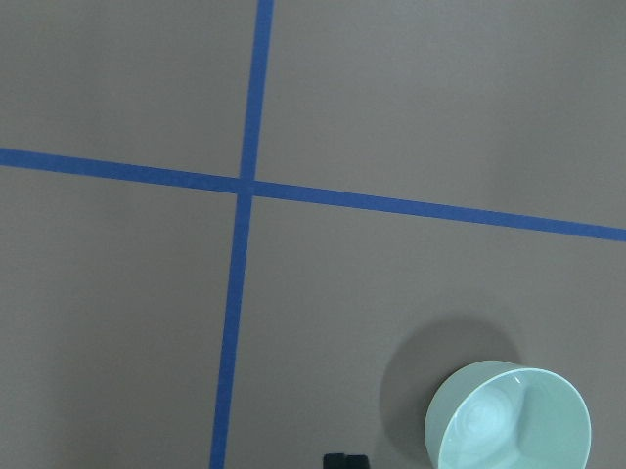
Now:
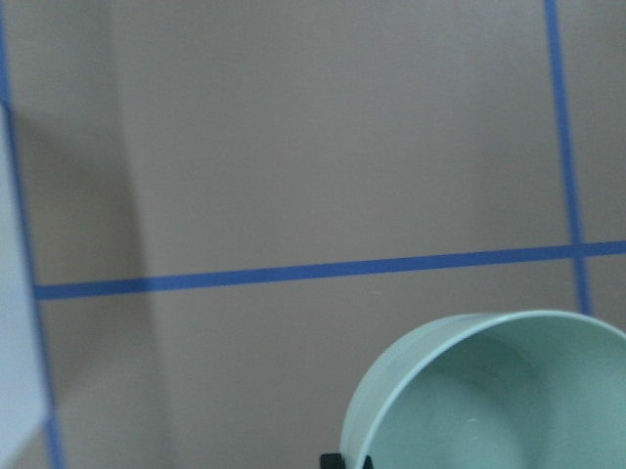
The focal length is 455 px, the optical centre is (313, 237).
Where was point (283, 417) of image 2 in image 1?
out of view
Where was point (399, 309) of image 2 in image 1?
[63, 222]
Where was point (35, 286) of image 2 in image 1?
out of view
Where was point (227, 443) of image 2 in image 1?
out of view
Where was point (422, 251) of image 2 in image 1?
[102, 159]
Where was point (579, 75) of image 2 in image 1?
out of view
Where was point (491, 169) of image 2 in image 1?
[206, 78]
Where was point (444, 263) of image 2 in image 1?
[130, 178]
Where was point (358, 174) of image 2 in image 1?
[29, 47]
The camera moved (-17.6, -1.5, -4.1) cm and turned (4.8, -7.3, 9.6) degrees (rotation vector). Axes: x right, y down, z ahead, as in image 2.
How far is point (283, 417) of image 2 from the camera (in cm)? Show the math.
Same point in image 1: out of view, so can't triangulate
Estimated depth ≈ 32.3 cm
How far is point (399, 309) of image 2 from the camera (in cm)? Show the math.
Same point in image 1: (63, 222)
Lens distortion: small
With the camera's turn undone = (63, 222) rotated by (-4.8, 7.3, -9.6) degrees = (137, 295)
Shift in x = 137 - 399 = -262 px
Pixels from centre = 137 - 313 = -176 px
Depth = (focal length · move right - pixels from centre · move ahead) / shift = (455 · (-17.6) - (-176) · (-4.1)) / (-262) = (-8008 - 721.6) / (-262) = -8729.6 / (-262) = 33.3 cm
